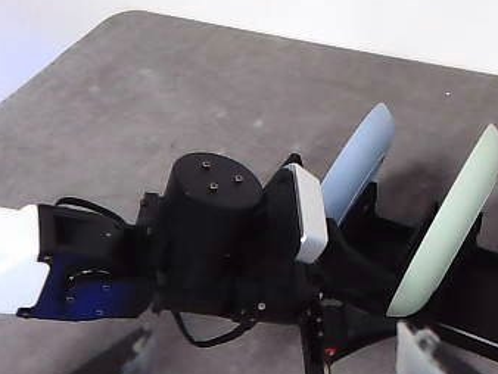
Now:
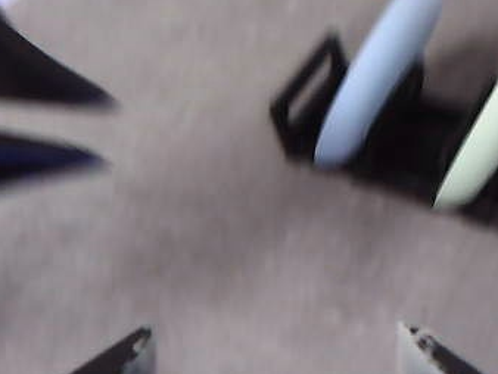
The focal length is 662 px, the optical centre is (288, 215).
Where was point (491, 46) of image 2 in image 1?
[435, 170]
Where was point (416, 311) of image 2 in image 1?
out of view
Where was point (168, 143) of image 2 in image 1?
hidden
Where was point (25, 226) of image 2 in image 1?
out of view
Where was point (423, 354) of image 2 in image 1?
on the gripper
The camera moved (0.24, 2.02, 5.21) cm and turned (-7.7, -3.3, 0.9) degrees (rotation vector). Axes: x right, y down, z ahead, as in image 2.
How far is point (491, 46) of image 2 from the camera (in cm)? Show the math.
In image 1: (435, 170)
Lens distortion: small
Without the rotation = (435, 170) rotated by (7.7, 3.3, -0.9) degrees = (477, 75)
Parallax in y = 75 - 46 = 29 px
Pixels from centre = 75 - 215 = -140 px
Depth = (focal length · move down - pixels from centre · move ahead) / parallax = (662 · 2.02 - (-140) · 5.21) / 29 = (1337.24 - (-729.4)) / 29 = 2066.64 / 29 = 71.3 cm
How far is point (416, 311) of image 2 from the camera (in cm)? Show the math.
In image 1: out of view, so can't triangulate
Depth ≈ 56.2 cm
